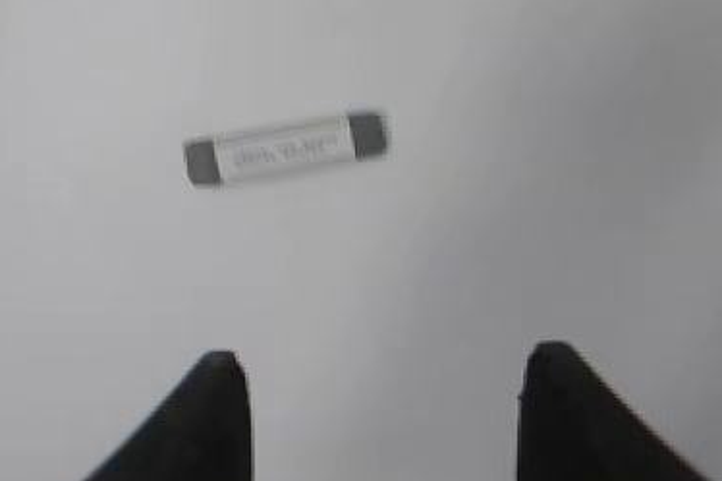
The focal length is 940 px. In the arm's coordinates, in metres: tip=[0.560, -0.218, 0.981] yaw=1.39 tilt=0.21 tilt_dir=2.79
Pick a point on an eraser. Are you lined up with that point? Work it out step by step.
Eraser: at (286, 151)
Spot straight below the gripper: (358, 165)
Gap right in the image ≈ -0.024 m
Gap up in the image ≈ 0.007 m
Image right, in the arm's axes = (cos(yaw), sin(yaw)) = (cos(1.39), sin(1.39)) = (0.180, 0.984)
Image up, in the arm's axes = (-sin(yaw), cos(yaw)) = (-0.984, 0.180)
Move = gap right * image right + gap up * image up = -0.024 * (0.180, 0.984) + 0.007 * (-0.984, 0.180) = (-0.011, -0.022) m
Goal = tip + move = (0.560, -0.218) + (-0.011, -0.022) = (0.549, -0.240) m
Distance to move = sqrt((-0.011)^2 + (-0.022)^2) = 0.025 m
Lined up (within 0.02 m)? 0.025 >= 0.02, so no
